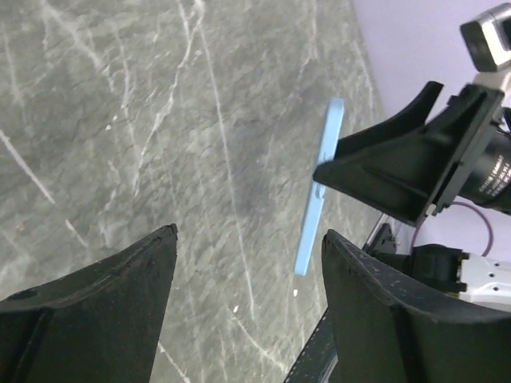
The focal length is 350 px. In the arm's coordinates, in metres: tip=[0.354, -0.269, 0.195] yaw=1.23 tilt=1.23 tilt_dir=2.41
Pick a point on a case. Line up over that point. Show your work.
Case: at (318, 187)
Going straight down, the gripper lands at: (89, 240)
Error right in the image ≈ 0.111 m
Error up in the image ≈ 0.042 m
Image right, in the arm's axes = (cos(yaw), sin(yaw)) = (cos(1.23), sin(1.23)) = (0.334, 0.942)
Image up, in the arm's axes = (-sin(yaw), cos(yaw)) = (-0.942, 0.334)
Move = error right · image right + error up · image up = 0.111 · (0.334, 0.942) + 0.042 · (-0.942, 0.334) = (-0.002, 0.119) m
Goal = tip + move = (0.354, -0.269) + (-0.002, 0.119) = (0.352, -0.150) m
Length of the move = √((-0.002)² + 0.119²) = 0.119 m
Lined up already (within 0.02 m)? 0.119 ≥ 0.02, so no
